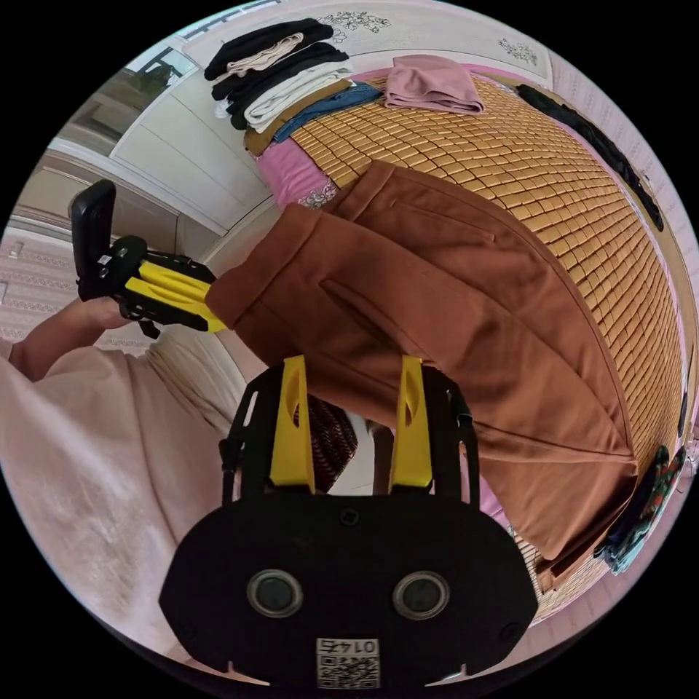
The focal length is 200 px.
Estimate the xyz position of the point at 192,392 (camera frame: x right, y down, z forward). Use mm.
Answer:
(-222, 49, 231)

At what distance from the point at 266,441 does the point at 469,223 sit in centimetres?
30.4

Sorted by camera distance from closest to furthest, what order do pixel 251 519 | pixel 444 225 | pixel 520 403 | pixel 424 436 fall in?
1. pixel 251 519
2. pixel 424 436
3. pixel 520 403
4. pixel 444 225

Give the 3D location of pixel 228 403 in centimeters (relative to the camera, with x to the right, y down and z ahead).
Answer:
(-17.7, 6.6, 25.6)

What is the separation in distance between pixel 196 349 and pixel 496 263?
16.49 inches

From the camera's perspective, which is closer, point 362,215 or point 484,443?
point 484,443

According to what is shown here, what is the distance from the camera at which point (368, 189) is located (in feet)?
0.777

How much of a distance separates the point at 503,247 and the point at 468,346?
0.473 ft

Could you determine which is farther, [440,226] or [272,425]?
[440,226]

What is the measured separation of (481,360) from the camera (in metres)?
0.183

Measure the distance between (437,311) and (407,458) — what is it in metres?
0.162

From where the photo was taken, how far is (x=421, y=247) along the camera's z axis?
0.687 ft

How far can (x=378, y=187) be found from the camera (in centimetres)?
23.6

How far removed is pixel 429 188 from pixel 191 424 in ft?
1.488

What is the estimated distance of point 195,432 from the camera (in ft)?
0.675

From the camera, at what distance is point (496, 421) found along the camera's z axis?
0.560ft

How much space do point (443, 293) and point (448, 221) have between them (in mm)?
114

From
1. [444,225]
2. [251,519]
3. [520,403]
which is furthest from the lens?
[444,225]

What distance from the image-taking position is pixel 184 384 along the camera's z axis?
8.98 inches

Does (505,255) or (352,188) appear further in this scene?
(352,188)

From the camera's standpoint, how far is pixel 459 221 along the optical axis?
206 millimetres

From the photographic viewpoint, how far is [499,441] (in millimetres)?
168

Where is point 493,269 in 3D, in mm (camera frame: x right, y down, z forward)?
(165, -103, 192)
